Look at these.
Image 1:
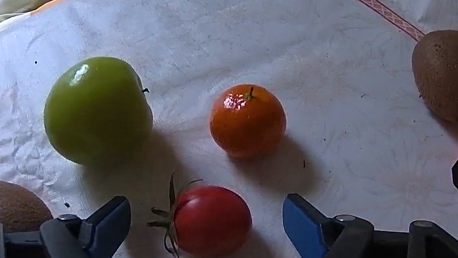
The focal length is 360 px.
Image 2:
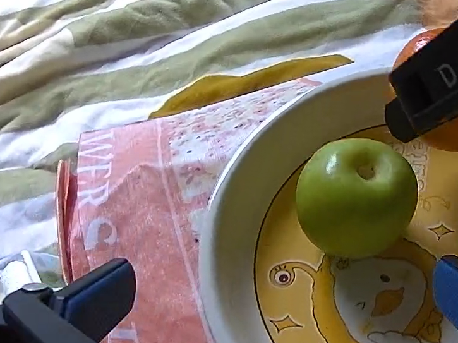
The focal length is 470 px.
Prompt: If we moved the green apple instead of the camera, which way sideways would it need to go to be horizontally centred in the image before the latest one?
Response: right

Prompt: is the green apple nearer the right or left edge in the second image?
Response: right

